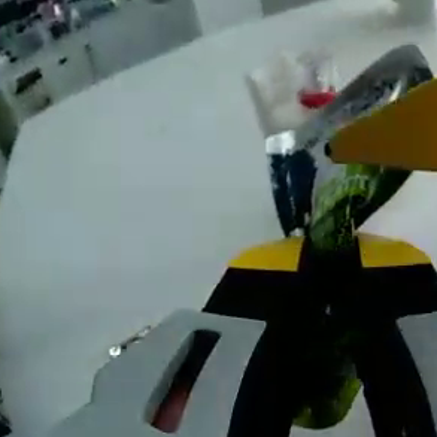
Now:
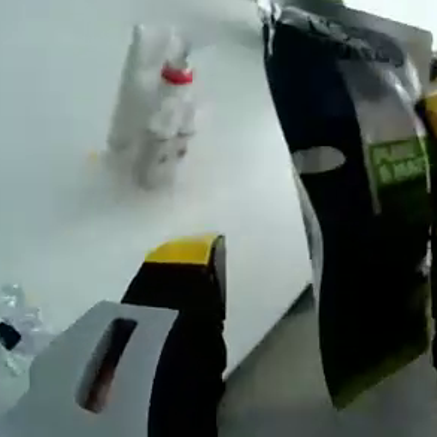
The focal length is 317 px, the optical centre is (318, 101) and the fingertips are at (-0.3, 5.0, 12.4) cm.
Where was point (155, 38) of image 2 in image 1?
[272, 75]
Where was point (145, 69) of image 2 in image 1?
[278, 108]
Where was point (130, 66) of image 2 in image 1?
[263, 112]
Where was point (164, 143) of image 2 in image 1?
[330, 167]
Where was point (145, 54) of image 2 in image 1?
[269, 94]
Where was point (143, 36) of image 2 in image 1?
[259, 80]
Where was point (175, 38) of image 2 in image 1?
[297, 64]
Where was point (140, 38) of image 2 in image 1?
[257, 83]
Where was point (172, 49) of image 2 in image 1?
[298, 77]
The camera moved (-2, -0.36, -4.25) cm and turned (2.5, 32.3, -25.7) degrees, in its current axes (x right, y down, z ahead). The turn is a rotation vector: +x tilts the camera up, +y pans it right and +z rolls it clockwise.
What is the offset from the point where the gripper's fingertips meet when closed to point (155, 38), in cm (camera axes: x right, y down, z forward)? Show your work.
Match in image 1: (272, 75)
Lens distortion: too large to triangulate
Estimated depth: about 27.9 cm
Right of the camera: about -16.1 cm
Down from the camera: about -6.3 cm
Offset = (right, down, depth) - fingertips = (-16.1, -6.3, 27.9) - (-0.3, 5.0, 12.4) = (-15.8, -11.3, 15.5) cm
Is that point where the fingertips would close? no
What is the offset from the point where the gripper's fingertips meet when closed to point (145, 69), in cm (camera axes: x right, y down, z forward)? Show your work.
Match in image 1: (278, 108)
Lens distortion: too large to triangulate
Estimated depth: about 28.6 cm
Right of the camera: about -17.6 cm
Down from the camera: about -3.3 cm
Offset = (right, down, depth) - fingertips = (-17.6, -3.3, 28.6) - (-0.3, 5.0, 12.4) = (-17.3, -8.3, 16.2) cm
Is that point where the fingertips would close? no
